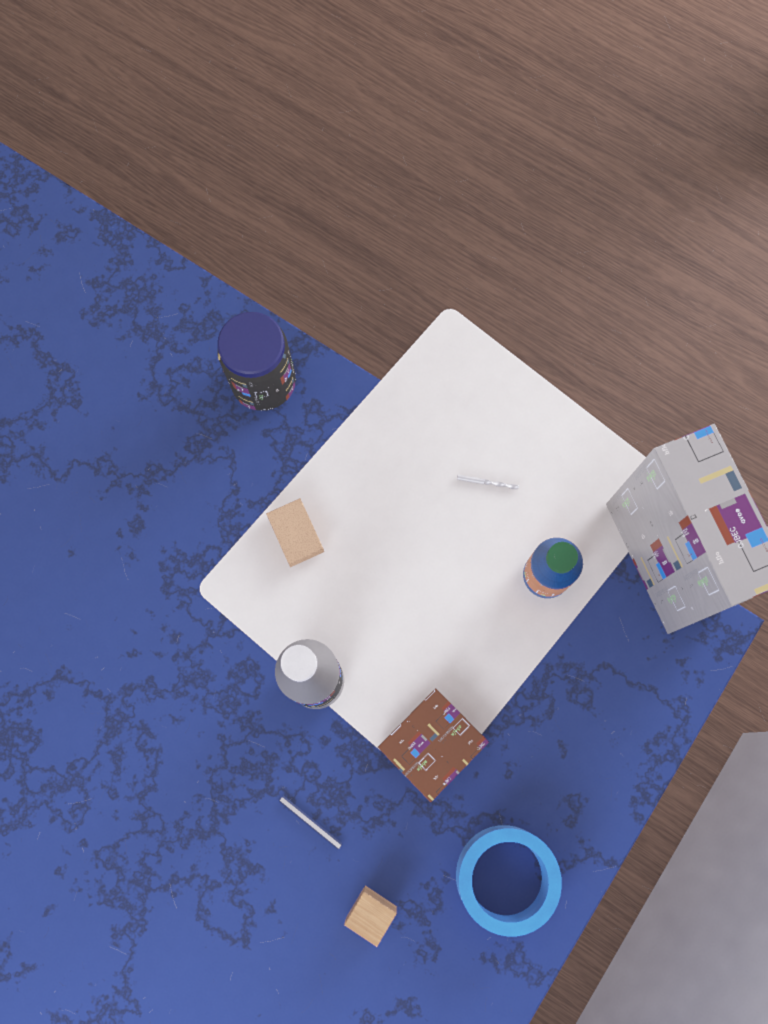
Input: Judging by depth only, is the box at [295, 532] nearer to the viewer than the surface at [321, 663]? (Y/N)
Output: N.
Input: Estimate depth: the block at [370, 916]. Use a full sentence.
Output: Looking through the camera, the block at [370, 916] is about 1.025 m away.
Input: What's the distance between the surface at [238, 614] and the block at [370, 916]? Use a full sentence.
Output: The straight-line distance between the surface at [238, 614] and the block at [370, 916] is 0.340 m.
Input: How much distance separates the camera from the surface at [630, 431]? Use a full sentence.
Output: Along the camera's viewing axis, the surface at [630, 431] is 1.864 m out.
